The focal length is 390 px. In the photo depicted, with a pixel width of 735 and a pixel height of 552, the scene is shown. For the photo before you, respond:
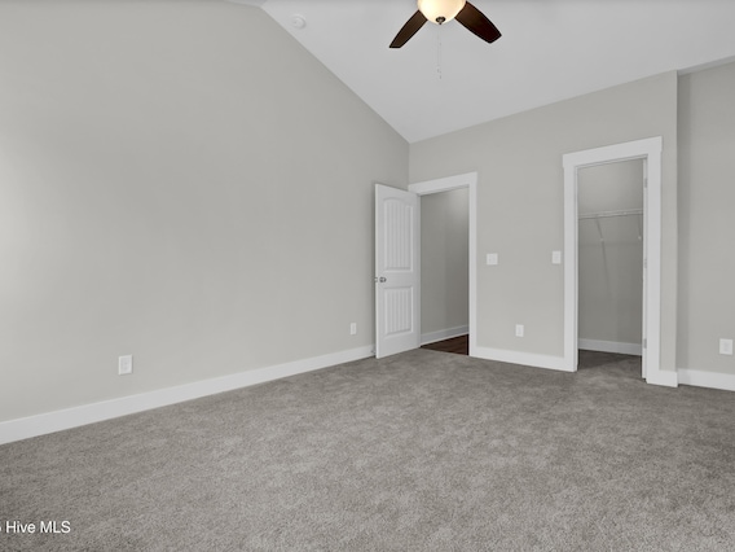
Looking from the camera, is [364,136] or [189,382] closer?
[189,382]

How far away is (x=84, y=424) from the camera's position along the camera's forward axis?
271 cm

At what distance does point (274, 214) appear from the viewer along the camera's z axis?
12.5 feet

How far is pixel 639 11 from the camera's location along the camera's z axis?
2.97m

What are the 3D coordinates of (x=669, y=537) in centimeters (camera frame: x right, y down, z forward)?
(116, 100, 151)

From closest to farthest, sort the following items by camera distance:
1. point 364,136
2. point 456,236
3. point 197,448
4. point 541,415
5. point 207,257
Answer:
point 197,448
point 541,415
point 207,257
point 364,136
point 456,236

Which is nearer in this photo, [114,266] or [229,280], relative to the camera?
[114,266]

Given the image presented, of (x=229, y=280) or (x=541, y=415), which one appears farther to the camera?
(x=229, y=280)

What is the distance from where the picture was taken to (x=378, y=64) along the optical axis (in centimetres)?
406

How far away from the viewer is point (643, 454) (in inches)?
85.9

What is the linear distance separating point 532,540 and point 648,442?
4.38 ft

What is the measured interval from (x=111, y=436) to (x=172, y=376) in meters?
0.67

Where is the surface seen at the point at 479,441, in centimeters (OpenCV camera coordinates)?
(67, 99, 237)

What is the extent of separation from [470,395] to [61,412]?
2943 millimetres

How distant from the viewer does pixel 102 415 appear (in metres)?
2.79

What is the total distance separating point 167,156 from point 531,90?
3453mm

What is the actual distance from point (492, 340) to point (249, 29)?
3990mm

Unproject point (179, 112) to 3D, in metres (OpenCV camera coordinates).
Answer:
(-1.52, -1.32, 3.18)

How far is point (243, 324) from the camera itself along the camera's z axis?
358 centimetres

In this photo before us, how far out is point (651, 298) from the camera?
11.5 feet

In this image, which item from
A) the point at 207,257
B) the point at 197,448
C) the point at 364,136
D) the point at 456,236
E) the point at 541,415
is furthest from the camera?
the point at 456,236

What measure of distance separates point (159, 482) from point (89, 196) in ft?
6.52

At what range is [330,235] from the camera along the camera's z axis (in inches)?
170
